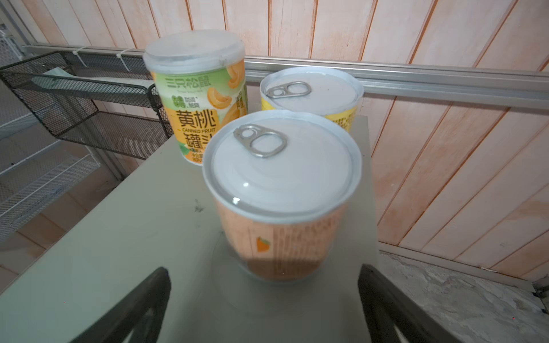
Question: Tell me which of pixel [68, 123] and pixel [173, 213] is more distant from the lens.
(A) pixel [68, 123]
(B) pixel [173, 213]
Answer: A

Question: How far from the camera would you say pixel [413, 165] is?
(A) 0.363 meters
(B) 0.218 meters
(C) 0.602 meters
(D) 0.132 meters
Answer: A

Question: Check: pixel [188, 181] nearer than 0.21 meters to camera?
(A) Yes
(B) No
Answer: A

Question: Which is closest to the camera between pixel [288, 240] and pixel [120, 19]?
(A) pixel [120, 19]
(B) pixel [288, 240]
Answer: B

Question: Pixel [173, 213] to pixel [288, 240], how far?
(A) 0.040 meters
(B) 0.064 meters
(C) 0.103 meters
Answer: C

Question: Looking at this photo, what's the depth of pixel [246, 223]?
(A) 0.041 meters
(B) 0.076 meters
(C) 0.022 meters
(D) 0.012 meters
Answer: B

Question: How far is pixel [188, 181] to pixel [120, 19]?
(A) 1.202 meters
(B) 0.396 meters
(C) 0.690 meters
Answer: B

